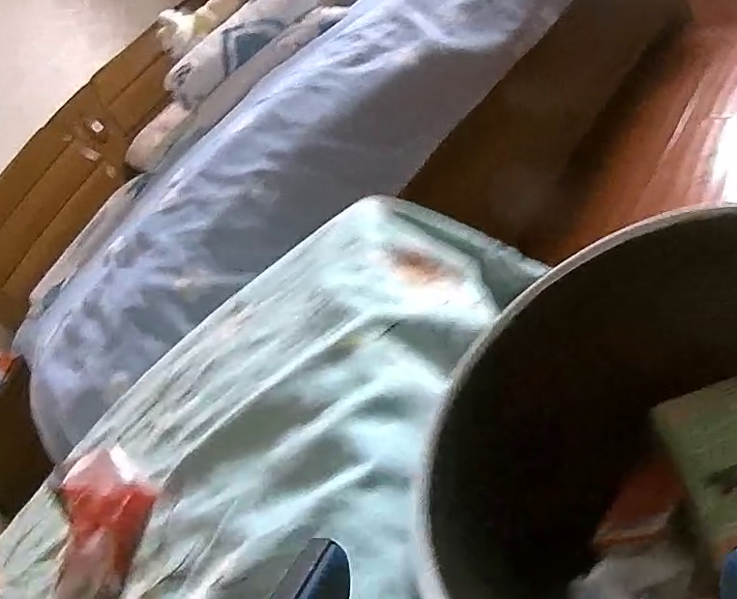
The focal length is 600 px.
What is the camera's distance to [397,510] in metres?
0.210

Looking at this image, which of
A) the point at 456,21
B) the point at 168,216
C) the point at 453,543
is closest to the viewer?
the point at 453,543

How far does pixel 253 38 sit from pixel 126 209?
0.816 metres

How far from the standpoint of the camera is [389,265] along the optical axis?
35.1 centimetres

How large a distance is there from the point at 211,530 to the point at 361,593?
0.114 meters

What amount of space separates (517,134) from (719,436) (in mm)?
890

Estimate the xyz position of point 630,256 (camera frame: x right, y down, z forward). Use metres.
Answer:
(0.110, -0.020, 0.239)

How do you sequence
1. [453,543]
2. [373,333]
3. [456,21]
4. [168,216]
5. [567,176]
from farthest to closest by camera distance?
[567,176], [456,21], [168,216], [373,333], [453,543]

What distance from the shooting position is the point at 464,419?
0.780ft

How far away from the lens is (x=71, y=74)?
7.981 feet

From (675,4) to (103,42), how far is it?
243.7cm

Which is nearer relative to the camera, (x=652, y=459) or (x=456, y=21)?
(x=652, y=459)

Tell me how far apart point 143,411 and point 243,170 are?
387 mm

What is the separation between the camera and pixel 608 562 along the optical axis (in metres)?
0.195

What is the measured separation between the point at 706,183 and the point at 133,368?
0.939m

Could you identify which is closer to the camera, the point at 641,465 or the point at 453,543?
the point at 453,543

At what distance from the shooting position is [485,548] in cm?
21.4

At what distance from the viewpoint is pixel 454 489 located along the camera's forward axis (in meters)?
0.221

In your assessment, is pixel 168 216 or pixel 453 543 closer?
pixel 453 543

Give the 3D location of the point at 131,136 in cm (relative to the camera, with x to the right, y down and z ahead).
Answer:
(-111.4, -75.2, 252.6)

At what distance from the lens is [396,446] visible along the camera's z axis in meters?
0.236

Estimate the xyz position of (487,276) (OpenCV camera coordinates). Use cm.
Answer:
(8.7, -1.7, 43.2)

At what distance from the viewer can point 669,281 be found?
9.23 inches
